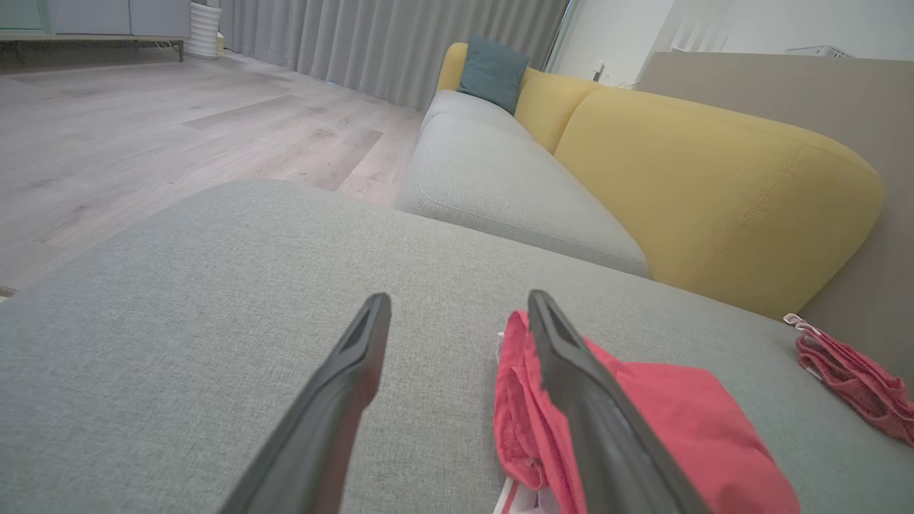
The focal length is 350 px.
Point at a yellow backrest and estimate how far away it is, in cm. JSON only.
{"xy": [744, 197], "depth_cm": 64.3}
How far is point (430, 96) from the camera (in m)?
3.467
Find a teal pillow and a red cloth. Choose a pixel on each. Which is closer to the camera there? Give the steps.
Teal pillow: at (496, 65), depth ≈ 253.0 cm
Red cloth: at (683, 402), depth ≈ 24.4 cm
Compare the depths: 24.4 < 253.0
Closer: red cloth
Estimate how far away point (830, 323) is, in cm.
69.2
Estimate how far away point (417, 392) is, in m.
0.237
